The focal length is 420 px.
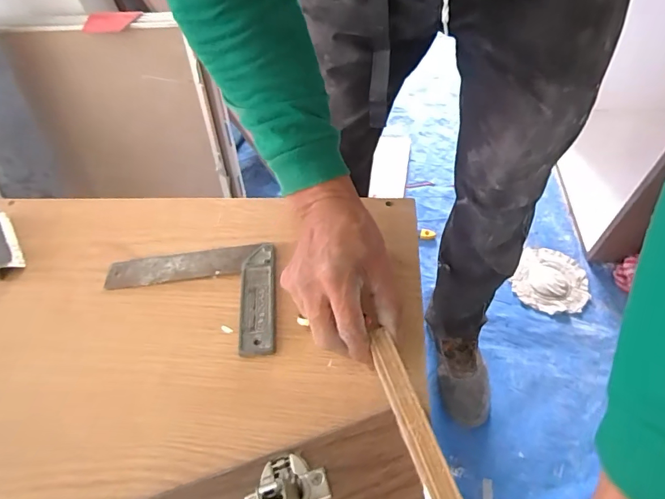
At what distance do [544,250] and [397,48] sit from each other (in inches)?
33.38

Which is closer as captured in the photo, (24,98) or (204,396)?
(204,396)

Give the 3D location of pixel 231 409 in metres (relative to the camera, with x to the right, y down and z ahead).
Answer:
(-0.089, 0.141, 0.377)

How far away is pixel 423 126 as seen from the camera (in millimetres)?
1484

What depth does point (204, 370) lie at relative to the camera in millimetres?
400

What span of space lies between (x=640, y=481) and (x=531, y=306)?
0.95 meters

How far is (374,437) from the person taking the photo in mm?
335

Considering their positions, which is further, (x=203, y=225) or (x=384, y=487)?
(x=203, y=225)

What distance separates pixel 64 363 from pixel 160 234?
0.547 ft

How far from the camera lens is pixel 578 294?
1.08 meters

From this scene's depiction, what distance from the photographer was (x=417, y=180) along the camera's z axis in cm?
132.4

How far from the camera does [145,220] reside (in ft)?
1.68

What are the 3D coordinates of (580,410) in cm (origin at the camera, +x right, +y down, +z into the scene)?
(54.4, 35.1, 92.3)

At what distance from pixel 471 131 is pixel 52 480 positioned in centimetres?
62.5

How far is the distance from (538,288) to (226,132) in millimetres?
884

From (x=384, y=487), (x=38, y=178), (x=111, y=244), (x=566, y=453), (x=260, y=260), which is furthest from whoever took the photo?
(x=38, y=178)

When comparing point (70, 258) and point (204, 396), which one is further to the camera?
point (70, 258)

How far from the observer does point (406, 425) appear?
1.064 ft

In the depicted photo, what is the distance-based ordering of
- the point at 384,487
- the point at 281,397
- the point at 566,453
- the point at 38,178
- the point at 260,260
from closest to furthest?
the point at 384,487
the point at 281,397
the point at 260,260
the point at 566,453
the point at 38,178

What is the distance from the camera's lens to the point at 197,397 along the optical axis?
15.18 inches

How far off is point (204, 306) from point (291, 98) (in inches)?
8.89

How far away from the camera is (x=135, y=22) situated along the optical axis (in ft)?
2.74

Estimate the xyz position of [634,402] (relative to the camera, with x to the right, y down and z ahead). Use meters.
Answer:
(0.157, 0.079, 0.218)
